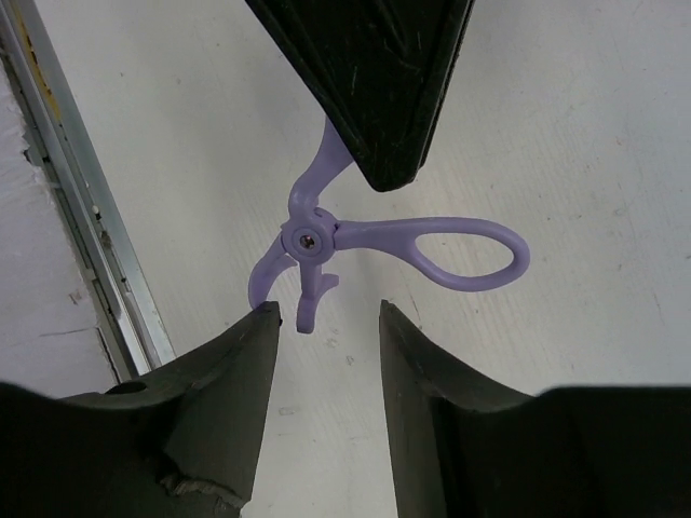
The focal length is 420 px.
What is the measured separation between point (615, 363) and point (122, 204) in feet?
1.049

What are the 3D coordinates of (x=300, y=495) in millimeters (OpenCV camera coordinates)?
(-29, 150, 273)

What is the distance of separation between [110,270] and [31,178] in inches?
3.07

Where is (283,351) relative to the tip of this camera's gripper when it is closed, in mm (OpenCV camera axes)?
(-33, 38, 118)

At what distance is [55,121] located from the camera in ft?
0.896

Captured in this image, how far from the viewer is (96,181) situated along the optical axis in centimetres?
27.3

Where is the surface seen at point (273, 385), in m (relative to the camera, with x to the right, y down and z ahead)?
(-0.046, 0.077, 0.269)

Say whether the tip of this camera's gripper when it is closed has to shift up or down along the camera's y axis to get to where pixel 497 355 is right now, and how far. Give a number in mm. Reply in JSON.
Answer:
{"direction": "down", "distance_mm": 38}

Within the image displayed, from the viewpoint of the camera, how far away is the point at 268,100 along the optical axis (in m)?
0.257

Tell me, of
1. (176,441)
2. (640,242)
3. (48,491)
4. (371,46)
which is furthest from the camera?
(640,242)

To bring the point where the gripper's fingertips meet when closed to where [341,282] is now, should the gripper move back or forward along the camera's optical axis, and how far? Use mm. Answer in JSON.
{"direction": "forward", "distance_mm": 111}

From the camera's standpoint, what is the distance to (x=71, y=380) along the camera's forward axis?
0.921 feet

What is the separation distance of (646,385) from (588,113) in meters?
0.162

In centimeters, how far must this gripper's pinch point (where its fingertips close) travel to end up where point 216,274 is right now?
14.1

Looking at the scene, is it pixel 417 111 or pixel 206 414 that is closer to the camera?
pixel 206 414

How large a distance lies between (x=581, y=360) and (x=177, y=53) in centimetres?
30.9

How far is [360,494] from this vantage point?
269 millimetres

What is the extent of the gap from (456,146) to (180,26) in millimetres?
184

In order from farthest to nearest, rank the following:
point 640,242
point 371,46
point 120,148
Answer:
point 120,148, point 640,242, point 371,46

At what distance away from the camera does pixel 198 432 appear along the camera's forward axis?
0.221 ft

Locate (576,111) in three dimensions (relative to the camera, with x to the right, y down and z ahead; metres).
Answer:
(0.132, -0.088, 0.240)

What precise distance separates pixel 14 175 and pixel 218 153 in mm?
139

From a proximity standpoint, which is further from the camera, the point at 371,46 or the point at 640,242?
the point at 640,242

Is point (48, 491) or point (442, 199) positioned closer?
point (48, 491)

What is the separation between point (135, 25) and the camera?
0.858 feet

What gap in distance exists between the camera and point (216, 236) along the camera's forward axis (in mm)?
266

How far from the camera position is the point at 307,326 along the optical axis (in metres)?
0.159
